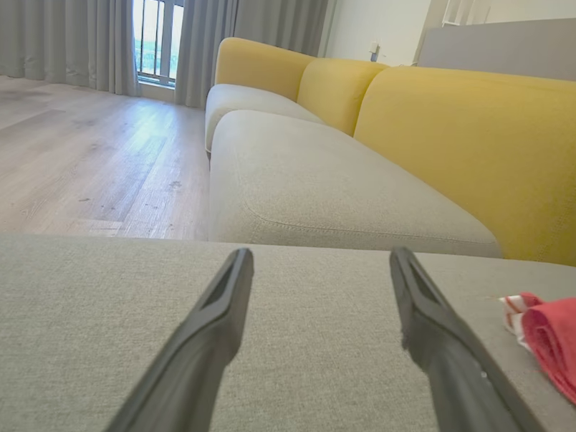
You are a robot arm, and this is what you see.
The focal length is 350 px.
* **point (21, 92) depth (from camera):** 2.57m
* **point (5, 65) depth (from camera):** 3.03m
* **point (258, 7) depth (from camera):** 3.22m
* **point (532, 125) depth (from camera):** 0.71m
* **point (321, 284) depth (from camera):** 0.32m
